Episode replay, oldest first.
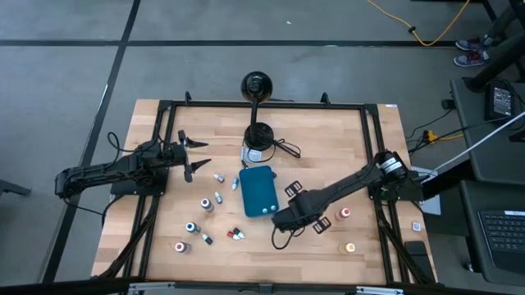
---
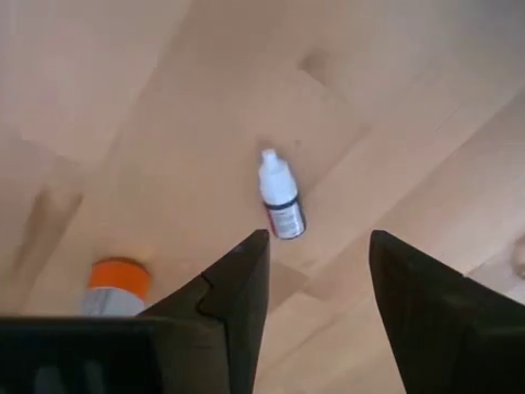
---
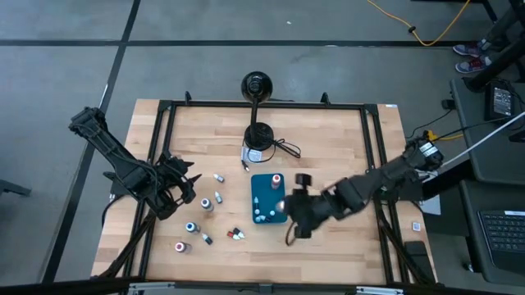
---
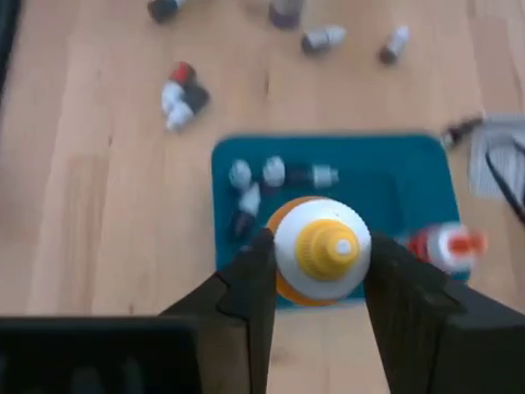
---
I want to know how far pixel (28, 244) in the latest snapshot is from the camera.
0.288 m

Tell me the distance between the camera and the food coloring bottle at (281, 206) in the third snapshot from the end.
0.172 m

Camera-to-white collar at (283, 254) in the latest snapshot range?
0.095 m

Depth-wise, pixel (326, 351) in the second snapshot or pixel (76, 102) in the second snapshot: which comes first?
pixel (76, 102) in the second snapshot

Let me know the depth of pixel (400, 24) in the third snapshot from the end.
0.142 m

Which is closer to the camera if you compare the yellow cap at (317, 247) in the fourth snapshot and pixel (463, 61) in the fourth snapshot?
the yellow cap at (317, 247) in the fourth snapshot

